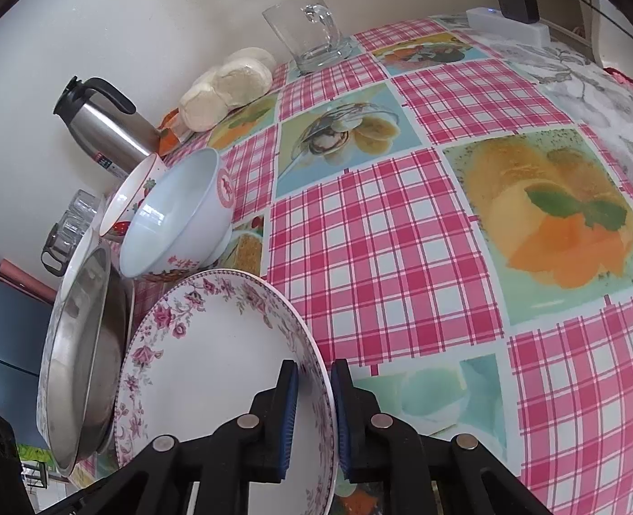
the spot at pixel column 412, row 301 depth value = 122 mm.
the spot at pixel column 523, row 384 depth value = 80 mm.
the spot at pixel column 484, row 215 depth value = 124 mm.
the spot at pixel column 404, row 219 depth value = 145 mm.
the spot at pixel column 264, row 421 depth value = 75 mm.
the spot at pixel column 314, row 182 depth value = 194 mm.
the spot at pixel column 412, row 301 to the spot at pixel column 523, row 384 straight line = 64 mm.
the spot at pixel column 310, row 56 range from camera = 323 mm.
